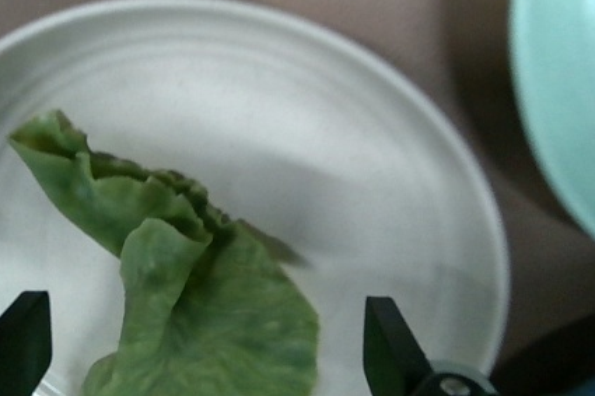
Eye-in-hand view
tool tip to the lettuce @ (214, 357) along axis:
2.3 centimetres
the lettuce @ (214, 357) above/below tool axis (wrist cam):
2.4 centimetres down
